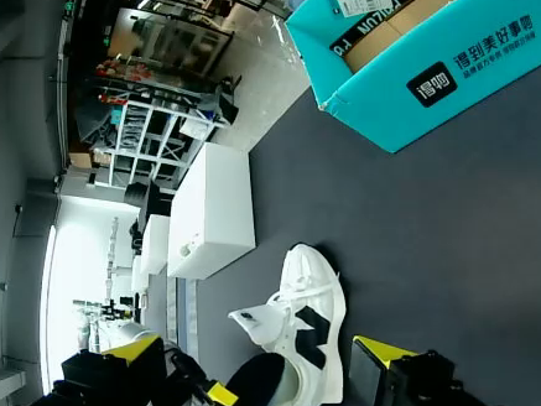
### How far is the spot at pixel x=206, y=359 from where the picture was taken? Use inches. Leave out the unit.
30.7

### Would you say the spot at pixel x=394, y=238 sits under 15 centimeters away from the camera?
no

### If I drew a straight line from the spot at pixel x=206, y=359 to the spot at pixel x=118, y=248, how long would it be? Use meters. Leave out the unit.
3.900

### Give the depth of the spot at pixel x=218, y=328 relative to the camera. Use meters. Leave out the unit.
0.744

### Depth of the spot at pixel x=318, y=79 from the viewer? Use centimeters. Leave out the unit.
32.8

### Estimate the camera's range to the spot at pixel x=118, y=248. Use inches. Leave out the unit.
152.2

